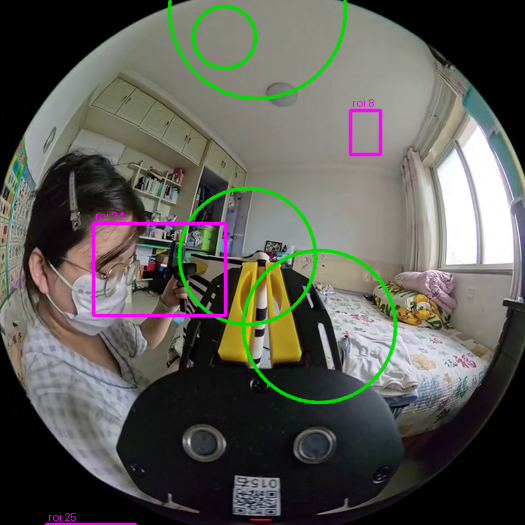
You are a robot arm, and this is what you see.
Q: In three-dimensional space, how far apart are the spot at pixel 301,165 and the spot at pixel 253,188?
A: about 1.37m
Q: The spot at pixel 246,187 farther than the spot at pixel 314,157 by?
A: about 0.99m
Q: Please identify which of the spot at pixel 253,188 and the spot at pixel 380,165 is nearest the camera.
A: the spot at pixel 380,165
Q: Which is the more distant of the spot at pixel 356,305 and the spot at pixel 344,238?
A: the spot at pixel 344,238
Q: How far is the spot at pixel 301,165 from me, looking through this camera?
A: about 3.22m
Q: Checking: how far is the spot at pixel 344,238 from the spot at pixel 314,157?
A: about 1.92m
